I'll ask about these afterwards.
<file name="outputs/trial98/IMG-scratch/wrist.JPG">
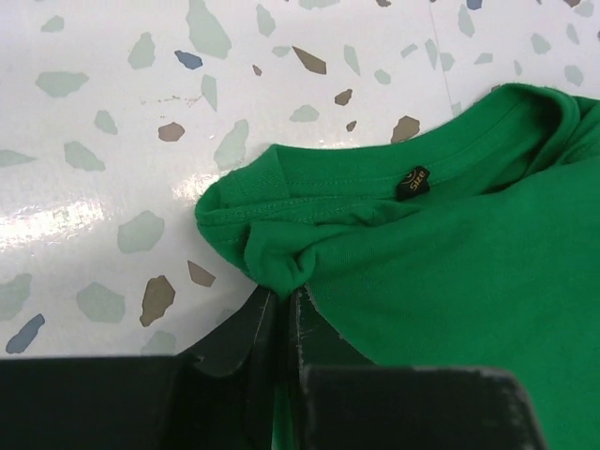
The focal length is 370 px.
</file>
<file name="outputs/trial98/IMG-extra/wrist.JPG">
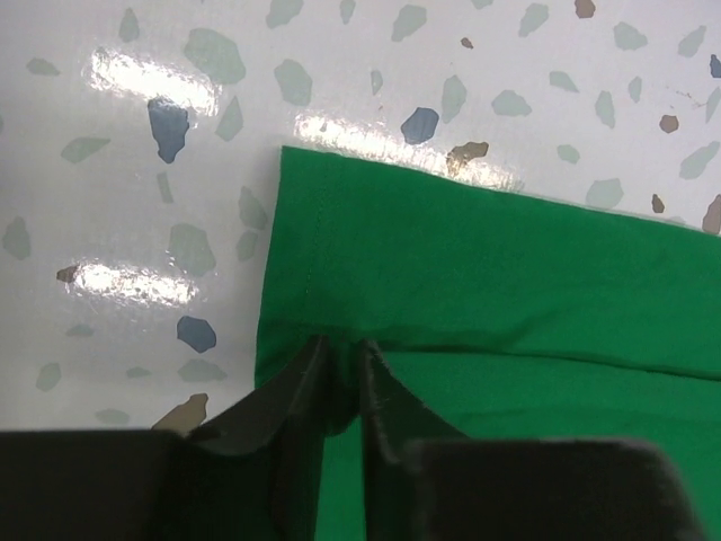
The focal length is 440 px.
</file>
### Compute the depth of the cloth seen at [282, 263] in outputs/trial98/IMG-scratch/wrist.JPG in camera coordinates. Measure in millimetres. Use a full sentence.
The range from the camera to the cloth seen at [282, 263] in outputs/trial98/IMG-scratch/wrist.JPG is 141 mm.

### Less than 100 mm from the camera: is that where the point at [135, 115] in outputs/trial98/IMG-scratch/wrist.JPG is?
no

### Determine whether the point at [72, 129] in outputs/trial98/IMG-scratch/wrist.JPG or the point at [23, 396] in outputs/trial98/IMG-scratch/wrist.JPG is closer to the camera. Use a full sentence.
Weighing the point at [72, 129] in outputs/trial98/IMG-scratch/wrist.JPG against the point at [23, 396] in outputs/trial98/IMG-scratch/wrist.JPG for camera distance, the nearer is the point at [23, 396] in outputs/trial98/IMG-scratch/wrist.JPG.

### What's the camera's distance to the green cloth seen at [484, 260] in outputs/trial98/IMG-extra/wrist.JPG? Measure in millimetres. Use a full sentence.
The depth of the green cloth seen at [484, 260] in outputs/trial98/IMG-extra/wrist.JPG is 176 mm.

